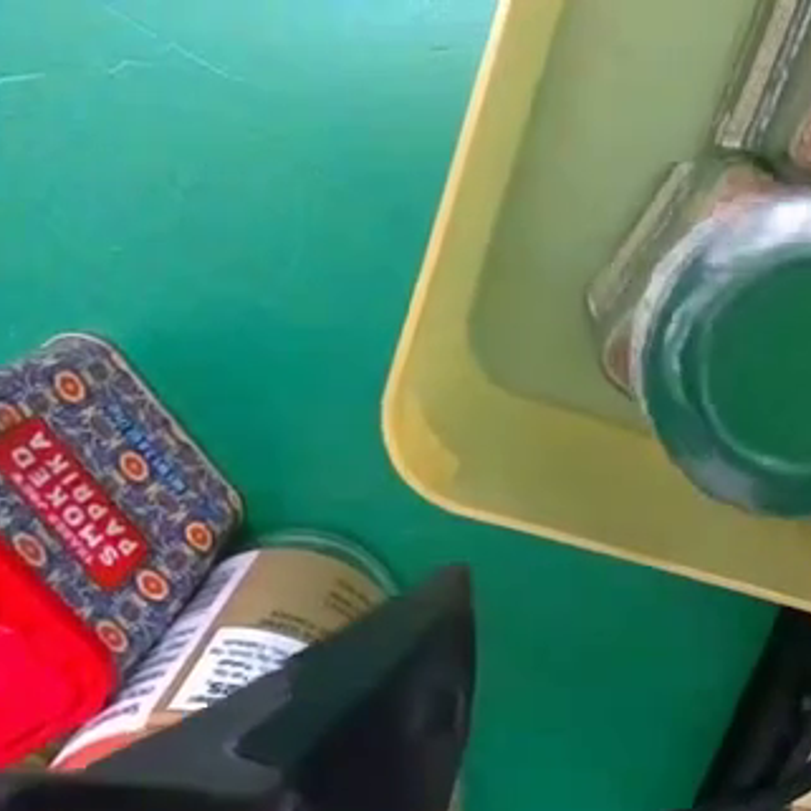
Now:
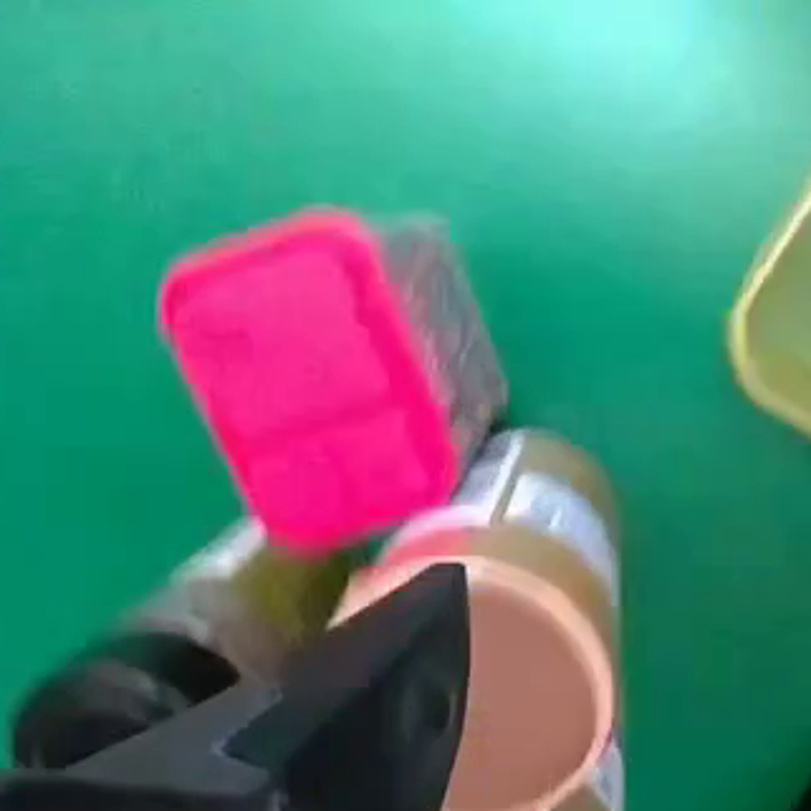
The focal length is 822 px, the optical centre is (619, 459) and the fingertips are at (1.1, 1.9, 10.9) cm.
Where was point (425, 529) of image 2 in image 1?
[79, 742]
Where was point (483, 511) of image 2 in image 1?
[143, 711]
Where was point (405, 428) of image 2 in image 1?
[22, 644]
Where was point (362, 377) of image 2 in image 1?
out of view
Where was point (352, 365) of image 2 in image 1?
out of view
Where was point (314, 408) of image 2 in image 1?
out of view
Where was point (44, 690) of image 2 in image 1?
out of view
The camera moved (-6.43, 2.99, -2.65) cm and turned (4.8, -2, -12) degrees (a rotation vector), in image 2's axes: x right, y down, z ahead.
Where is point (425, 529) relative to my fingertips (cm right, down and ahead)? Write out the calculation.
In image 1: (79, 742)
Lens distortion: small
With the camera's turn undone = (79, 742) rotated by (-4.8, 2, 12) degrees = (52, 695)
Disparity in x = 52 − 425 = -373 px
Pixels from centre = 52 − 619 = -567 px
Depth = (focal length × move right − pixels from centre × move ahead) ÷ disparity = (822 × (-6.43) − (-567) × (-2.65)) ÷ (-373) = (-5285.46 − 1502.55) ÷ (-373) = -6788.01 ÷ (-373) = 18.2 cm
Right of the camera = (x − centre x) × depth ÷ focal length = (425 − 619) × 18.2 ÷ 822 = -4.3 cm
Down from the camera = (y − centre y) × depth ÷ focal length = (529 − 459) × 18.2 ÷ 822 = 1.5 cm
Offset = (right, down, depth) − fingertips = (-4.3, 1.5, 18.2) − (1.1, 1.9, 10.9) = (-5.4, -0.4, 7.3) cm
Between the fingers? no
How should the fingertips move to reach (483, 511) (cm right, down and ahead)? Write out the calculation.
In image 1: (143, 711)
Lens distortion: small
With the camera's turn undone = (143, 711) rotated by (-4.8, 2, 12) degrees = (121, 678)
Disparity in x = 121 − 483 = -362 px
Pixels from centre = 121 − 619 = -498 px
Depth = (focal length × move right − pixels from centre × move ahead) ÷ disparity = (822 × (-6.43) − (-498) × (-2.65)) ÷ (-362) = (-5285.46 − 1319.7) ÷ (-362) = -6605.16 ÷ (-362) = 18.2 cm
Right of the camera = (x − centre x) × depth ÷ focal length = (483 − 619) × 18.2 ÷ 822 = -3.0 cm
Down from the camera = (y − centre y) × depth ÷ focal length = (511 − 459) × 18.2 ÷ 822 = 1.2 cm
Offset = (right, down, depth) − fingertips = (-3.0, 1.2, 18.2) − (1.1, 1.9, 10.9) = (-4.1, -0.7, 7.3) cm
Between the fingers? no
